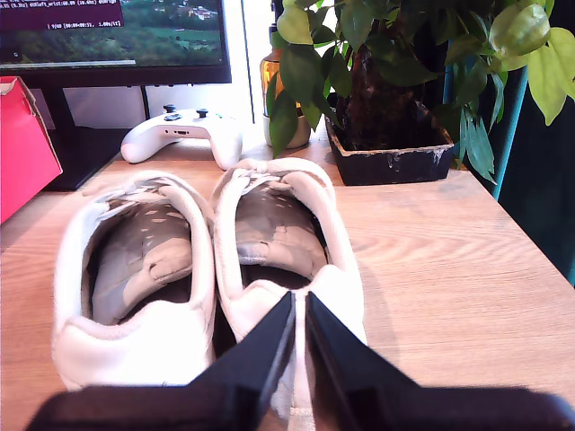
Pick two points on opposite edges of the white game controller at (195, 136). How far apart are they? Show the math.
Actual size ≈ 14.7 cm
Opposite edges: (128, 132), (241, 140)
Apparent size = √((241 − 128)² + (140 − 132)²) = 113 px
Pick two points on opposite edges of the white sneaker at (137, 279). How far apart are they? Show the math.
Actual size ≈ 7.9 cm
Opposite edges: (55, 279), (213, 279)
Apparent size = 213 − 55 = 158 px
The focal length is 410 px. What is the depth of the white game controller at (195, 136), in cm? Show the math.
Depth = focal length × actual size ÷ apparent size = 410 × 14.7 ÷ 113 = 53.3 cm
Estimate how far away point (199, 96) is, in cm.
59.5
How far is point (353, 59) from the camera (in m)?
0.440
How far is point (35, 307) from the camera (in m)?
0.314
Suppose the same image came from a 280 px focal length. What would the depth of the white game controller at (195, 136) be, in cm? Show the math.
Depth = focal length × actual size ÷ apparent size = 280 × 14.7 ÷ 113 = 36.4 cm
